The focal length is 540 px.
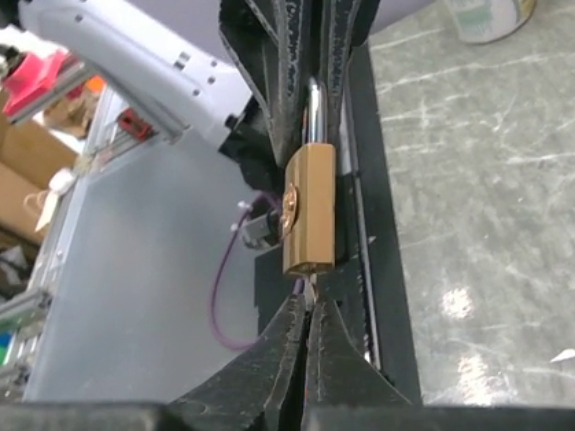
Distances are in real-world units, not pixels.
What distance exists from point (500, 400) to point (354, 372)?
0.339 meters

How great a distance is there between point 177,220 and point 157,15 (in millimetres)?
274

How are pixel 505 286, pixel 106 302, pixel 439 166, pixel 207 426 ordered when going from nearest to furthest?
pixel 207 426
pixel 505 286
pixel 439 166
pixel 106 302

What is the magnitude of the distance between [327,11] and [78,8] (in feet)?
1.210

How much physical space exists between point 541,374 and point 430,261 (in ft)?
0.466

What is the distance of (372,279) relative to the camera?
1.672ft

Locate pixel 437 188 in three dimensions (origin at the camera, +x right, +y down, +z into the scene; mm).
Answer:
(147, -26, 522)

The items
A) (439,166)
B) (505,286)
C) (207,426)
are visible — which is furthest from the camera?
(439,166)

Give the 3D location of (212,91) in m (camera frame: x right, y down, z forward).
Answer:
(-0.066, -0.110, 0.491)

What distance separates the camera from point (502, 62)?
0.566 metres

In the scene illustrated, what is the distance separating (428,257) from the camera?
483mm

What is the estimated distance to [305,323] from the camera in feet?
0.391

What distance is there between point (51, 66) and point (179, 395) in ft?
3.437

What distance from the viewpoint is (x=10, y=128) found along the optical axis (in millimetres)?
2358

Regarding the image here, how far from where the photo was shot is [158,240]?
748 mm

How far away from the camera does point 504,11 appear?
56.4 centimetres

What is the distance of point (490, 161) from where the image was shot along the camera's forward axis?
19.81 inches

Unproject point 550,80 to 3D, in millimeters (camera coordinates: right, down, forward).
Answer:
(259, -133, 516)

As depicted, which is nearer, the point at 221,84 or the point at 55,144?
the point at 221,84

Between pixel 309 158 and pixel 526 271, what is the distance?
343 mm

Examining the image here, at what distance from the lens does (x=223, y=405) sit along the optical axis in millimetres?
76

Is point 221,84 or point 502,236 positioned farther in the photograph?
point 221,84

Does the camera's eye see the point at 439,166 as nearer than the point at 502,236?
No
